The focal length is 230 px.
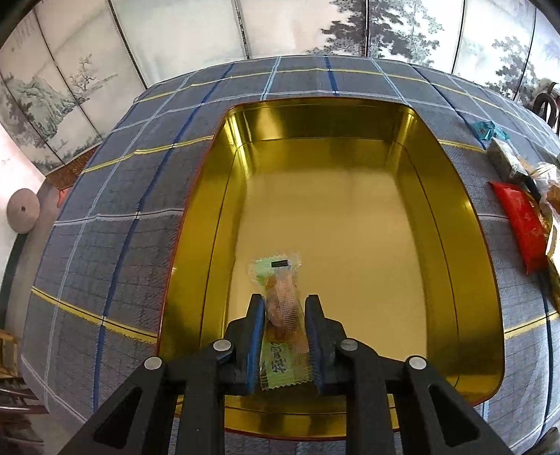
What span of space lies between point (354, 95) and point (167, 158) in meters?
0.265

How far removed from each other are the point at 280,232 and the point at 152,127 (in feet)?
0.978

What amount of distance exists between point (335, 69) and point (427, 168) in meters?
0.303

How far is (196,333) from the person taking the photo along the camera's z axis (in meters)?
0.121

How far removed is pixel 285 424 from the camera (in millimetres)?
98

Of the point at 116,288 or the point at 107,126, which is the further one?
the point at 107,126

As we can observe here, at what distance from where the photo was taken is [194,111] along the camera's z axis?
0.303 metres

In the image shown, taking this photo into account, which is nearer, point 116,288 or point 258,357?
point 258,357

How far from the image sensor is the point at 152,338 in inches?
5.27

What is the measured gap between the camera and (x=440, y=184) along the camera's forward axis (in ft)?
0.469

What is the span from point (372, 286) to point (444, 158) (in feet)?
0.356

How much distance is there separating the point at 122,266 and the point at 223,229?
0.104 metres

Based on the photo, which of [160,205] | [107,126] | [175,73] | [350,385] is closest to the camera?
[350,385]

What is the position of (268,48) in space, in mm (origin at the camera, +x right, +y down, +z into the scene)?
(-51, -754, 746)

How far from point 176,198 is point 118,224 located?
7.4 cm

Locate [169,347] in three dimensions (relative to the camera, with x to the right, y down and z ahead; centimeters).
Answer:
(-5.5, 5.8, 9.2)

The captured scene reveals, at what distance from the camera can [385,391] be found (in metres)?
0.049

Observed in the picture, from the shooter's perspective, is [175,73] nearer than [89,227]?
No

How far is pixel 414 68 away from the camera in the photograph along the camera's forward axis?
1.191 feet

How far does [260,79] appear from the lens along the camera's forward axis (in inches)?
13.29

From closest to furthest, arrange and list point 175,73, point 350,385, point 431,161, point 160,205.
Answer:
point 350,385, point 431,161, point 160,205, point 175,73

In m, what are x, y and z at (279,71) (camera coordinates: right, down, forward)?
(-0.002, -0.291, 0.355)

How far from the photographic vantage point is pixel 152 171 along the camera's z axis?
235mm
